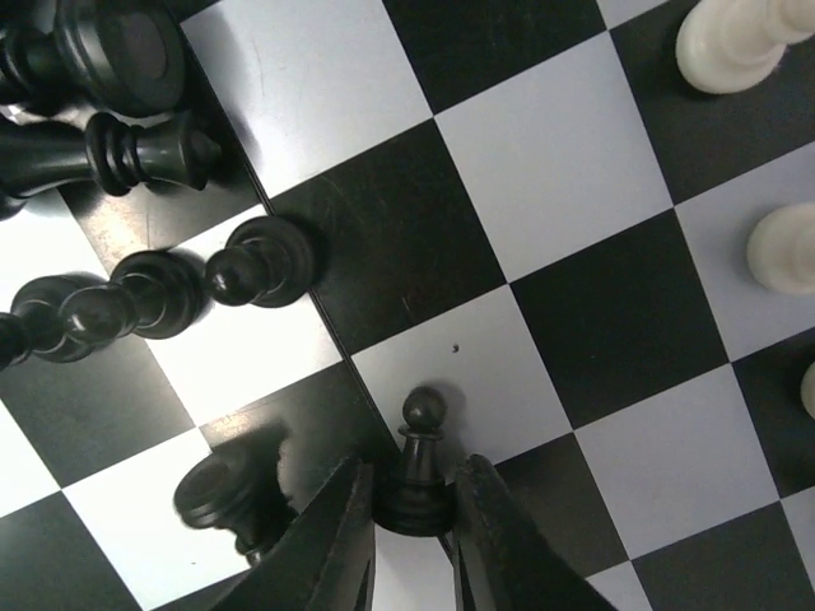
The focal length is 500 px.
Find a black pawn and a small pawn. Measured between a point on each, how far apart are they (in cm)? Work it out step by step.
Black pawn: pixel (411, 502), depth ≈ 8.4 cm
Small pawn: pixel (150, 299), depth ≈ 8.0 cm
Offset in the image plane ≈ 5.4 cm
Depth offset = 8.4 − 8.0 = 0.4 cm
Total distance = √(offset in the image plane² + depth offset²) = √(5.4² + 0.4²) = 5.4 cm
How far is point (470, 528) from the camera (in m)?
0.07
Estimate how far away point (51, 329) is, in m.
0.08
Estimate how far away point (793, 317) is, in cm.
9.0
